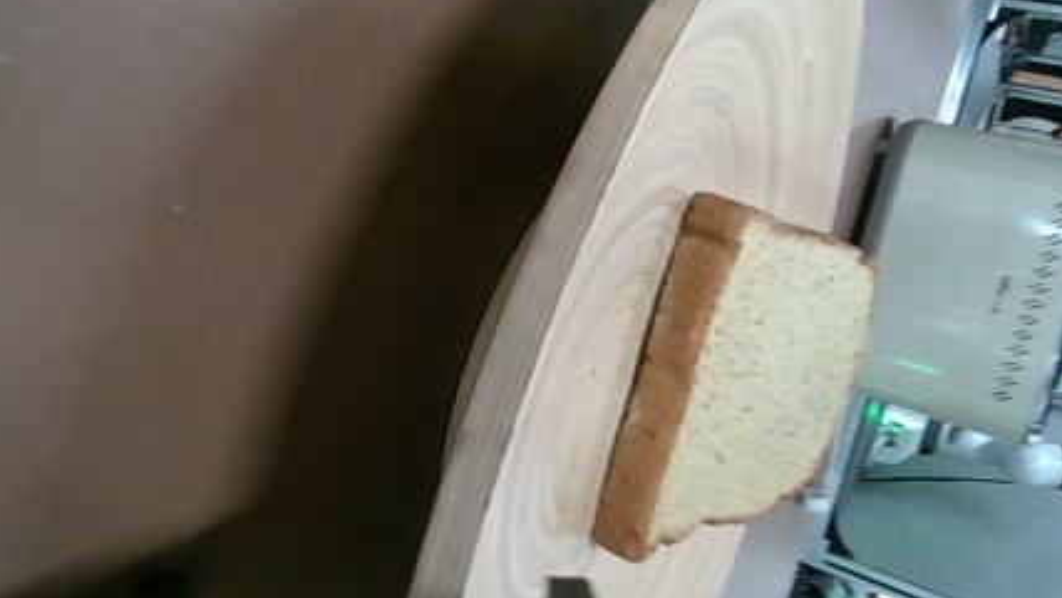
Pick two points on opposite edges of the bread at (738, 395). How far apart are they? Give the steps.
True size ≈ 8.6 cm
Opposite edges: (699, 524), (790, 227)
Apparent size = √((790 - 699)² + (524 - 227)²) = 311 px
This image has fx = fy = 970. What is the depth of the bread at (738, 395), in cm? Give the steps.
Depth = focal length × true size / apparent size = 970 × 8.6 / 311 = 26.8 cm
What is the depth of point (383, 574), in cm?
20.8
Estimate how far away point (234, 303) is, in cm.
14.1
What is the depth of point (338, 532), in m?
0.19
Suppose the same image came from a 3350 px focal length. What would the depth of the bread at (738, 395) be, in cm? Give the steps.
Depth = focal length × true size / apparent size = 3350 × 8.6 / 311 = 92.6 cm
